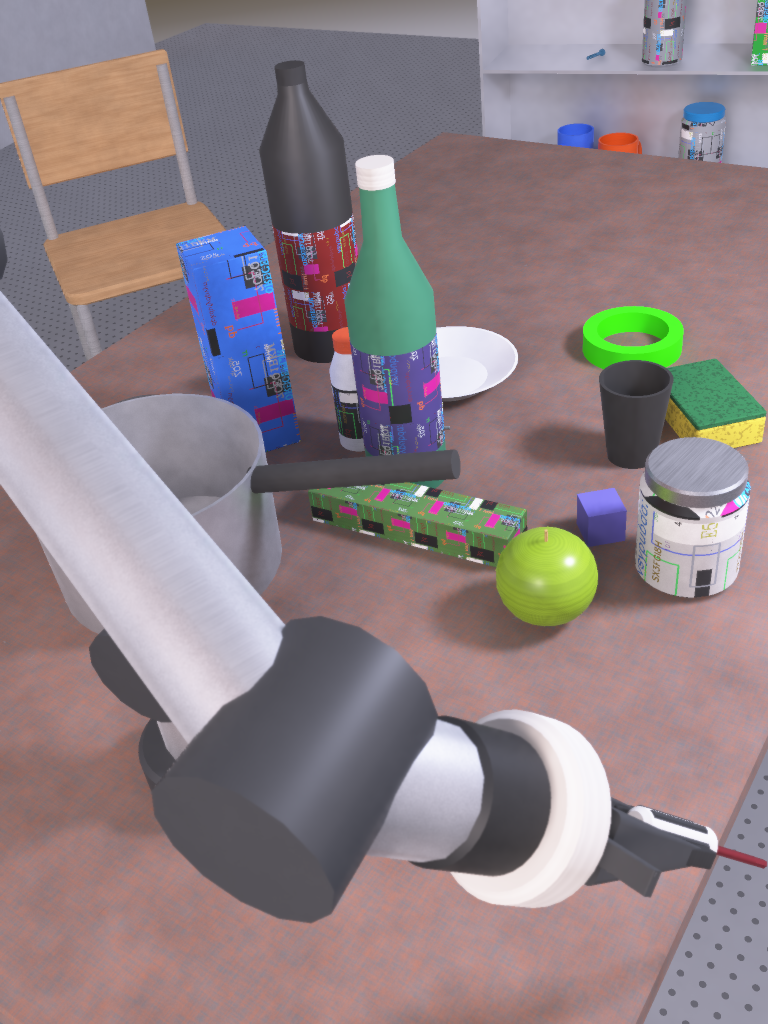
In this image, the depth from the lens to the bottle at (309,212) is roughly 106.4 cm.
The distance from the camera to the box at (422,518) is 87.8 cm.
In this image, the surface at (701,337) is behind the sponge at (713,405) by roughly 16.8 cm.
